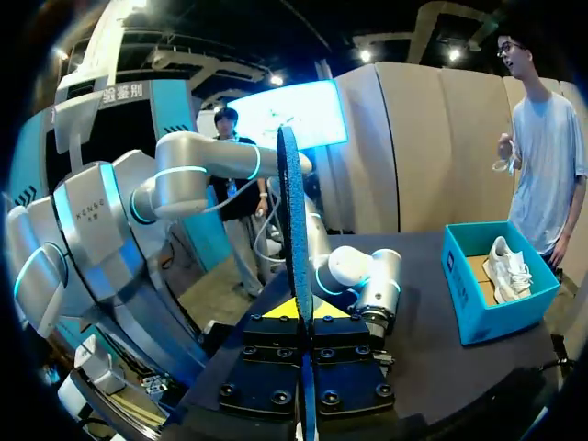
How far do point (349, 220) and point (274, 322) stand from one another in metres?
2.176

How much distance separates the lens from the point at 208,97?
3178 mm

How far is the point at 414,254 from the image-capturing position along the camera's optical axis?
2.159ft

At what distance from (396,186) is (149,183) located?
173.2 cm

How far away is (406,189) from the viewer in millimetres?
1576

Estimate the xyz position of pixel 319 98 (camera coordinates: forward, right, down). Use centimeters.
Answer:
(149.2, 11.1, -116.5)

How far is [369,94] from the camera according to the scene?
134.1cm

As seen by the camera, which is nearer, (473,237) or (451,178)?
(473,237)

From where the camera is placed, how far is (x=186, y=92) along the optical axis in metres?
1.829

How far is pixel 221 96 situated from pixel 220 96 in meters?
0.045

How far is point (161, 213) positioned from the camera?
1.098 ft

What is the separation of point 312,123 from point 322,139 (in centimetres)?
17.3

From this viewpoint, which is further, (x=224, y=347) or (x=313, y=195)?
(x=313, y=195)

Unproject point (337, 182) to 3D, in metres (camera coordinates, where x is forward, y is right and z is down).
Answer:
(2.083, 0.337, -0.483)

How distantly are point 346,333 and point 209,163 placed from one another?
0.434m

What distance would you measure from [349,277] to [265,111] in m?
1.691

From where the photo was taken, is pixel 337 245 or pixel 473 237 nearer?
pixel 473 237

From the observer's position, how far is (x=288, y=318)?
0.087 meters

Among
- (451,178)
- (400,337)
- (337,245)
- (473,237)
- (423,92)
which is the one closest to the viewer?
(400,337)

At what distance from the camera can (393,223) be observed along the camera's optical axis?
1771mm

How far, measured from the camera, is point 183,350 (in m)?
0.556

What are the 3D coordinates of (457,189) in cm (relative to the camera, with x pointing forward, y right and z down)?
(149.6, 152.8, -36.8)

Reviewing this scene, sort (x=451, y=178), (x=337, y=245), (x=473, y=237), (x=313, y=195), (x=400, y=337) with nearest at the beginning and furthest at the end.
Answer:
1. (x=400, y=337)
2. (x=473, y=237)
3. (x=337, y=245)
4. (x=451, y=178)
5. (x=313, y=195)
